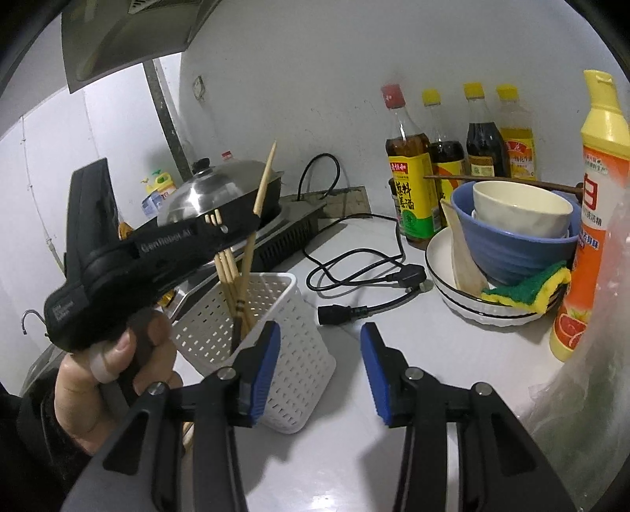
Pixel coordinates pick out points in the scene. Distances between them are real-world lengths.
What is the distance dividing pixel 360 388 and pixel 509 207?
0.21 m

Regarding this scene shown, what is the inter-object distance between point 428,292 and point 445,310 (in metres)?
0.04

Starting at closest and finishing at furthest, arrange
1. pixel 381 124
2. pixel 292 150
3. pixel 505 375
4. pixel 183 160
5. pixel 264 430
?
pixel 505 375
pixel 264 430
pixel 381 124
pixel 292 150
pixel 183 160

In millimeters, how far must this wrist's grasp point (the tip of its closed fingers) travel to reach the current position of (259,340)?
38

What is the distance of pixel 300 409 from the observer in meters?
0.18

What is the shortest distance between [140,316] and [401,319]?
258 mm

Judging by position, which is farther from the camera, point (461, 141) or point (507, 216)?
point (461, 141)

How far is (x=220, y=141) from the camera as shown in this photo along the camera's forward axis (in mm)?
819

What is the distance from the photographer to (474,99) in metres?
0.23

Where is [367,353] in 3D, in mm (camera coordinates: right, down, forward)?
(23, 41, 104)

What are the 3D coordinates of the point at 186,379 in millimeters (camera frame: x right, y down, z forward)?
(-193, 169, 284)

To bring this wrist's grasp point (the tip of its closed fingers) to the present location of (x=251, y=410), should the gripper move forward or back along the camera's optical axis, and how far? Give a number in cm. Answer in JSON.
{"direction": "back", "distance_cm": 6.3}

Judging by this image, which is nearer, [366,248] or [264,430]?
[264,430]

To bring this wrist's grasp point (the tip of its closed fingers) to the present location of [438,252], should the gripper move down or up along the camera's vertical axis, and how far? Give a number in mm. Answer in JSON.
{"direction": "up", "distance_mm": 51}

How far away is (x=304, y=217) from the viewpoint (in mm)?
474

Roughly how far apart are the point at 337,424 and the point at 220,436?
171 mm

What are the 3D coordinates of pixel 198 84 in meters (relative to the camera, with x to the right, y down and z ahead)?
(-0.486, -0.725, 0.681)

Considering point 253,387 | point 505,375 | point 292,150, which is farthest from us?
point 292,150

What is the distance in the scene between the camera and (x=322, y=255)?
478mm

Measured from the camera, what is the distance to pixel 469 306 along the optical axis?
19.5 cm

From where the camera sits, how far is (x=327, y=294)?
14.19 inches

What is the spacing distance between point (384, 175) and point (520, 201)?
320mm

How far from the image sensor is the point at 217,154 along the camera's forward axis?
893mm

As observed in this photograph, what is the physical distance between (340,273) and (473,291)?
23.2 cm

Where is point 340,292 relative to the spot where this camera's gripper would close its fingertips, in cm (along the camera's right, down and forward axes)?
(3.1, 0.6, 22.5)

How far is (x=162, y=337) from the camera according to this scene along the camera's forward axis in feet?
0.40

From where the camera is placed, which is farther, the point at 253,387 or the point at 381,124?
the point at 381,124
